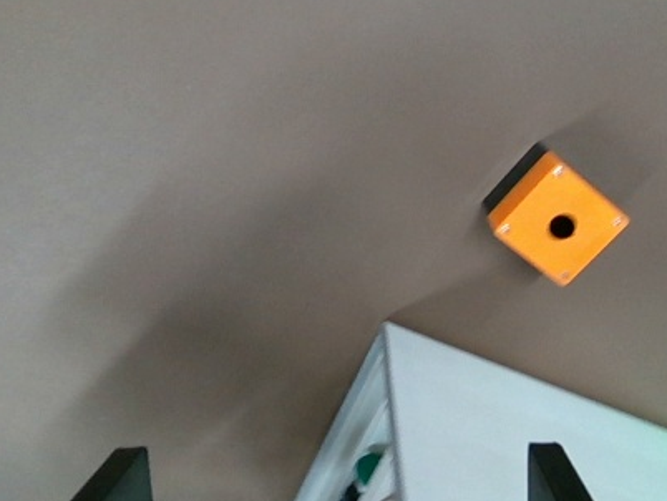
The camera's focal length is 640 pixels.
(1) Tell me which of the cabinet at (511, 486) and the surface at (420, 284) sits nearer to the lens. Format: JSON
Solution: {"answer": "cabinet at (511, 486)"}
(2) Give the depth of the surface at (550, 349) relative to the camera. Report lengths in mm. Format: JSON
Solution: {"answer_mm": 590}
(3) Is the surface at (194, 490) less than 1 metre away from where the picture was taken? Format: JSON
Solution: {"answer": true}
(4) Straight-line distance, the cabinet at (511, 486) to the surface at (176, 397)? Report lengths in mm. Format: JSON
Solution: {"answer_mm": 334}
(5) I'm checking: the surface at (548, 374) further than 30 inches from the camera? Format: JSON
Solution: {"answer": false}
